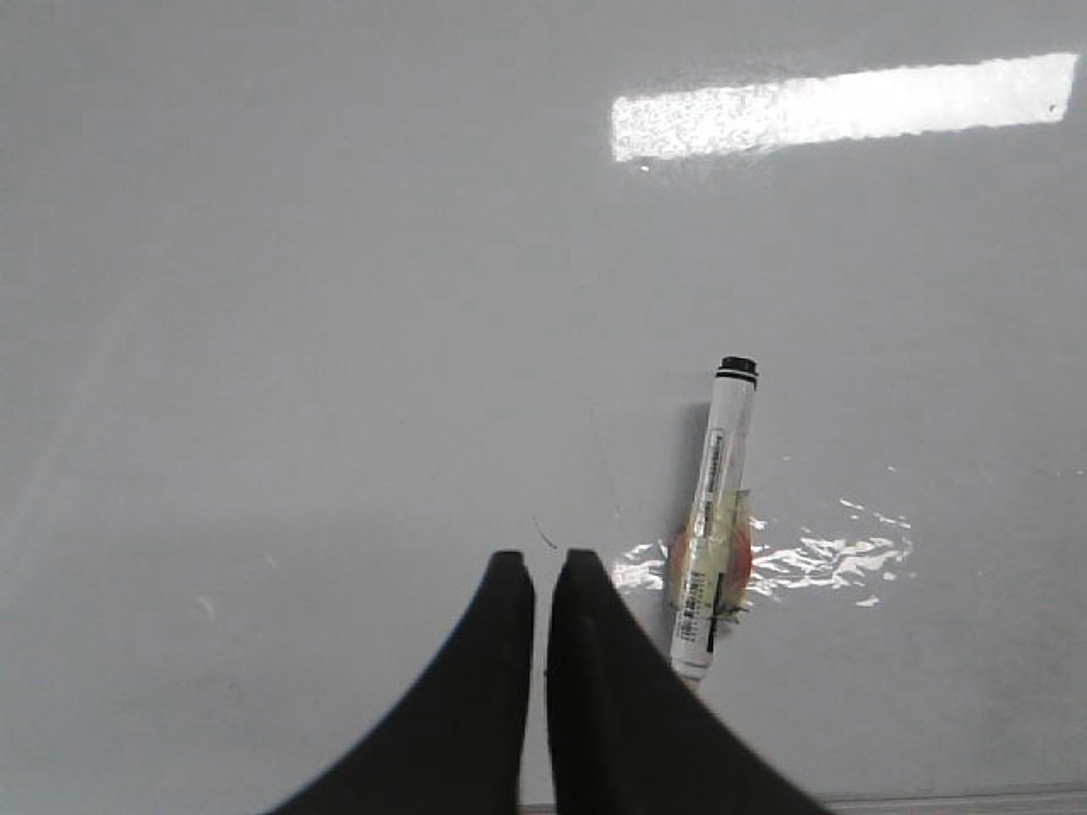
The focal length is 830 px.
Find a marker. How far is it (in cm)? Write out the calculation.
Position in the image: (710, 522)
Endpoints: (689, 518), (732, 525)
Span in pixels = √((732 - 689)² + (525 - 518)²) = 44 px
Actual span ≈ 1.6 cm
Distance from the camera = focal length × actual span / span in pixels = 830 × 1.6 / 44 = 30.2 cm
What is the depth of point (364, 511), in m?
0.33
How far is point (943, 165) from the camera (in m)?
0.35
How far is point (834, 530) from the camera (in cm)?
32.7
